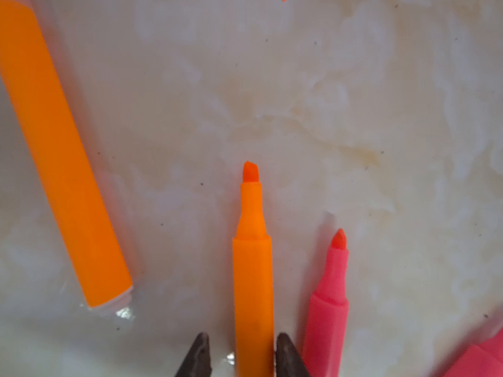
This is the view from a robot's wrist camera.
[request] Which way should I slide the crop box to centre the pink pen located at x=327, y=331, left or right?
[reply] Right.
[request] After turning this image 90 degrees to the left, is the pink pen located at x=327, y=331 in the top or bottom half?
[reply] Top.
